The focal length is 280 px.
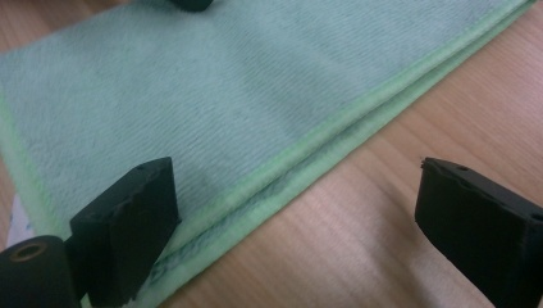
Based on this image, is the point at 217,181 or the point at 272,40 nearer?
the point at 217,181

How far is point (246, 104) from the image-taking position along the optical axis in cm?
12.5

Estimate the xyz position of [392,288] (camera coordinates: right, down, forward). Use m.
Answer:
(0.042, 0.046, 0.095)

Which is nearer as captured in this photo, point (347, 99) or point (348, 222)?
point (348, 222)

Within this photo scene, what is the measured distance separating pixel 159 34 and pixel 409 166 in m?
0.135

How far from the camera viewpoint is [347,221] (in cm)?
10.4

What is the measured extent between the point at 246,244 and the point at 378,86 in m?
0.090

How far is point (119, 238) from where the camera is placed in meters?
0.060

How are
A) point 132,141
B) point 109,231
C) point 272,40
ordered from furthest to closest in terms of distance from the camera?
1. point 272,40
2. point 132,141
3. point 109,231

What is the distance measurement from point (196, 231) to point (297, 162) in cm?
4.7

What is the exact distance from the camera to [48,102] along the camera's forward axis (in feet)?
0.416

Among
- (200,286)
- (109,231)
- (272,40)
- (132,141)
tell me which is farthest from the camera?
(272,40)

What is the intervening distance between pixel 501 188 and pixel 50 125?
0.538 ft

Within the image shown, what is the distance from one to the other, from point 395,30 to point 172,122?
117 millimetres

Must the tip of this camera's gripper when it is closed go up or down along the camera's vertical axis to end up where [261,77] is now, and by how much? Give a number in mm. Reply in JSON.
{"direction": "up", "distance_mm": 42}

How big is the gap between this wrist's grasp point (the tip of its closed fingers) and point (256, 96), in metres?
0.039

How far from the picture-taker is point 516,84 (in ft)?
0.423

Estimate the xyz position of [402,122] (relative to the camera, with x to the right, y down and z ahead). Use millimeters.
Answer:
(57, -14, 121)

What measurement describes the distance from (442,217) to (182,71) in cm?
12.0

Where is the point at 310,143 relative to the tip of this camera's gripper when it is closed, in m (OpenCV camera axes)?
(0.008, -0.011, 0.005)

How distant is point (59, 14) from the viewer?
15.0cm

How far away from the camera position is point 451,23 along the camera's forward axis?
14.0 centimetres

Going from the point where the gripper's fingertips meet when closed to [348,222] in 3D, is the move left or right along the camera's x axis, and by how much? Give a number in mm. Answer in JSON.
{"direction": "right", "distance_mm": 20}

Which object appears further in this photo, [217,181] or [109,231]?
[217,181]

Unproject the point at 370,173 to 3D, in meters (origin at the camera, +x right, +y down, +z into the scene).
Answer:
(0.040, 0.008, 0.112)

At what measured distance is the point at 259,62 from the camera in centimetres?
13.4

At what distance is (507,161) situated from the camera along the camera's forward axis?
0.372ft
